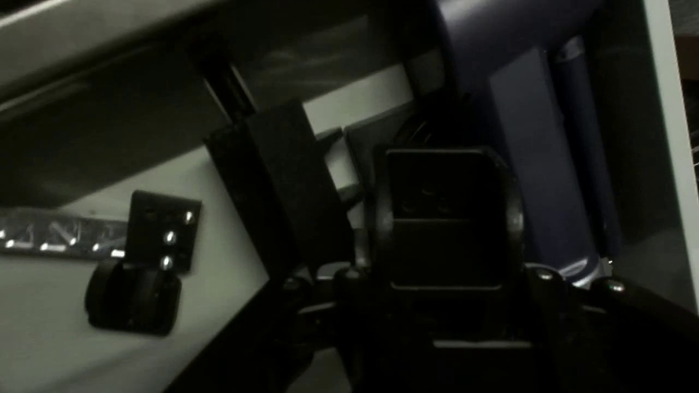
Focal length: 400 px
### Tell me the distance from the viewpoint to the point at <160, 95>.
19.0 cm

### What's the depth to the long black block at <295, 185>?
17.7 cm

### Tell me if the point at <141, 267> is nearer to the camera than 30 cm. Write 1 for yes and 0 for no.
1

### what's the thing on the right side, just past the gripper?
A dark blue-purple plastic object

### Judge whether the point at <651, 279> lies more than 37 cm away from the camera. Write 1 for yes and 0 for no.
0

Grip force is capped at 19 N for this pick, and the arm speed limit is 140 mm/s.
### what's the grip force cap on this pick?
19 N

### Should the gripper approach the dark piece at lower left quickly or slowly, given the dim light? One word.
Slowly

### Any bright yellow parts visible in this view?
No, nothing bright yellow is visible.

